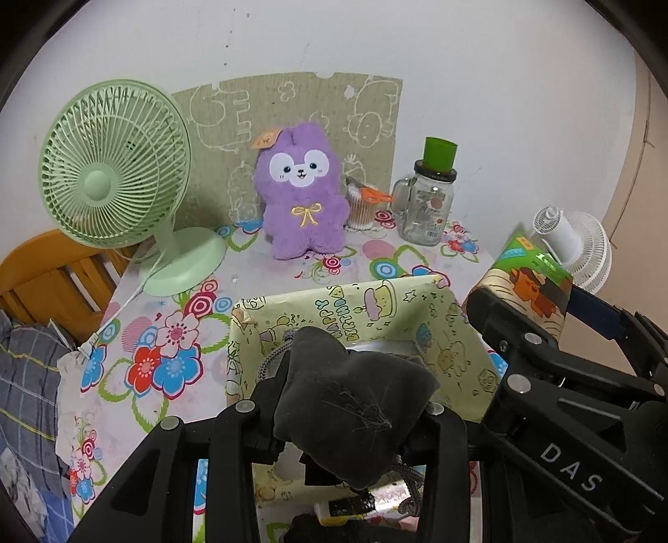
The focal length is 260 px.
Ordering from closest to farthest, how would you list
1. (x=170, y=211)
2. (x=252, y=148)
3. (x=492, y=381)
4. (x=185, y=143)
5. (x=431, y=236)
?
(x=492, y=381), (x=185, y=143), (x=170, y=211), (x=252, y=148), (x=431, y=236)

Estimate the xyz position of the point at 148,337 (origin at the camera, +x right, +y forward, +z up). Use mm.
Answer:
(-261, 283, -63)

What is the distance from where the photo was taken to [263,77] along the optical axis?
295mm

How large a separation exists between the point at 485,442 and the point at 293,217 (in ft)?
1.166

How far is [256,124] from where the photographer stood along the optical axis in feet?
1.163

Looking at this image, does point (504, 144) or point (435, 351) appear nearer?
point (435, 351)

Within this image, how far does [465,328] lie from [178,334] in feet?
1.097

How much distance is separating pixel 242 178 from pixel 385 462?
481mm

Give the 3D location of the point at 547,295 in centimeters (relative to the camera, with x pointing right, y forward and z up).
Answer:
(10.8, 9.9, -0.2)

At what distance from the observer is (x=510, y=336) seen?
0.079m

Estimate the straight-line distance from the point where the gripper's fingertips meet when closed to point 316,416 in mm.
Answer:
61

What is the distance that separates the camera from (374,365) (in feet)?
0.268

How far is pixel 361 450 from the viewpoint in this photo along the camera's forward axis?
0.221ft

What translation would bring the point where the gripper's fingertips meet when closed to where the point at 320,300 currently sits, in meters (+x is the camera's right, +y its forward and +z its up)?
(-0.014, 0.089, 0.027)

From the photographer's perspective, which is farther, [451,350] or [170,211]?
[170,211]

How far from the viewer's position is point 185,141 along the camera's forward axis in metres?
0.205

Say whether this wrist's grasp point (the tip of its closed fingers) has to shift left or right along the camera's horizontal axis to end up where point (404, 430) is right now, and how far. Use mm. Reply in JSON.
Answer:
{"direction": "right", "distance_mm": 21}

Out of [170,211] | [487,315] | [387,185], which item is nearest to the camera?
[487,315]

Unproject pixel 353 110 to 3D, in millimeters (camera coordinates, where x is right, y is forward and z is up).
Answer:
(30, 369, 318)

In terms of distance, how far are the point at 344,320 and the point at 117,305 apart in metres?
0.382

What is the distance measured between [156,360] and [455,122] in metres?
0.658

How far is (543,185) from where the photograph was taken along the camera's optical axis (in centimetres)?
53.1

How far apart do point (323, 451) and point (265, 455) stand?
0.058ft

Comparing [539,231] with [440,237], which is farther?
[539,231]

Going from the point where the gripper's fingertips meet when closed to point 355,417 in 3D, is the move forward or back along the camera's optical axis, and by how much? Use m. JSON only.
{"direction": "back", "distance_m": 0.060}

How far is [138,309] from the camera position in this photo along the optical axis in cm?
31.6

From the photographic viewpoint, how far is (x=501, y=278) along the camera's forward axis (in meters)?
0.106
